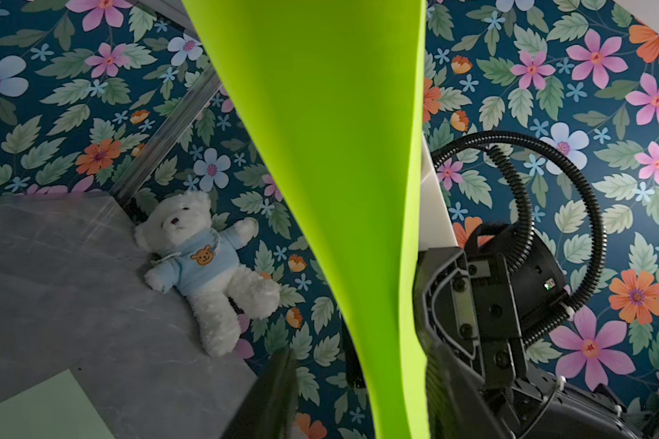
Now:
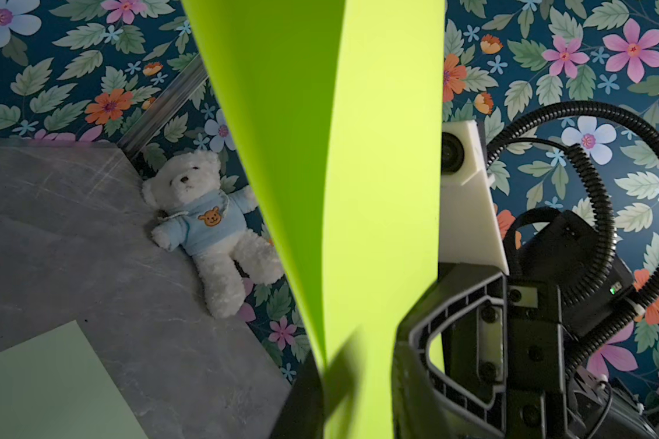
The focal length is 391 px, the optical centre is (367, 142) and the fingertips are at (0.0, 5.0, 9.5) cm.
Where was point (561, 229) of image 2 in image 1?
[510, 234]
